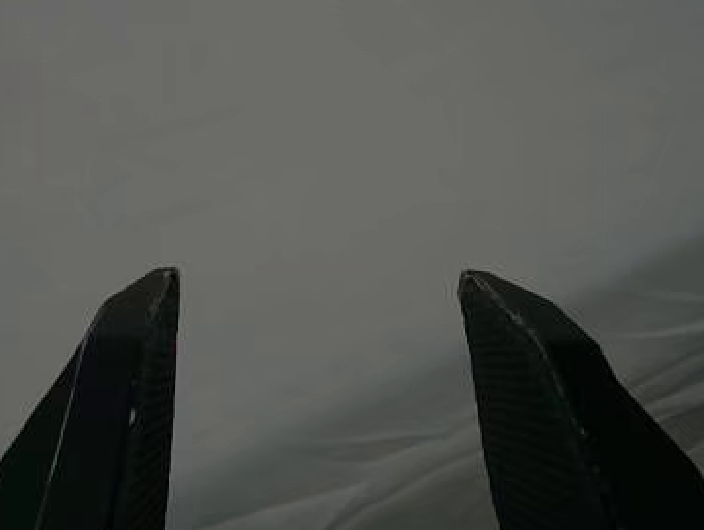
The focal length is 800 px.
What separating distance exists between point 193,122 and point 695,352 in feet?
0.768

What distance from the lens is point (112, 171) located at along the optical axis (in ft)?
1.140

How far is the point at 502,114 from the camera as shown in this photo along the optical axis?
0.362 m

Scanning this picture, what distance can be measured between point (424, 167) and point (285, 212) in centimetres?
6.3

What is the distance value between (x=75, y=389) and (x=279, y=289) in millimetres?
222

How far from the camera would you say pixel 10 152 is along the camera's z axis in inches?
14.19

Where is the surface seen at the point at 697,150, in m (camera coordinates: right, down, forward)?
(0.143, -0.049, 0.345)

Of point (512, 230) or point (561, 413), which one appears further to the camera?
point (512, 230)

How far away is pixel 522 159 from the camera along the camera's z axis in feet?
1.129

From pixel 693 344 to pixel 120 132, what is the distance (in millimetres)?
262

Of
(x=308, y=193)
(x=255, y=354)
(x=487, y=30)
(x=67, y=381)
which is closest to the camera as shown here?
(x=67, y=381)

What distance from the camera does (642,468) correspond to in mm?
80

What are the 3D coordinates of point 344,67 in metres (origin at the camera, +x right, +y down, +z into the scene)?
(-0.004, -0.099, 0.390)

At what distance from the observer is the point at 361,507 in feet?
0.934

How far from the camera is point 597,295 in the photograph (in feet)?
1.008

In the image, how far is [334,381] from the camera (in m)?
0.281

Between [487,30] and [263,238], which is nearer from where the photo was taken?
[263,238]

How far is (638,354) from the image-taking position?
0.317m

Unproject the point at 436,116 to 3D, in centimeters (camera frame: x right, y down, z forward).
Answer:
(3.8, -6.8, 36.3)

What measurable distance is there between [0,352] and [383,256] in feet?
0.491

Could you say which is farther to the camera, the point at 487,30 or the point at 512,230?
the point at 487,30

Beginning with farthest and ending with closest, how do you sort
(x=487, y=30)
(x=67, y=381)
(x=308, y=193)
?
(x=487, y=30)
(x=308, y=193)
(x=67, y=381)

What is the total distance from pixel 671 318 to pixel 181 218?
196mm
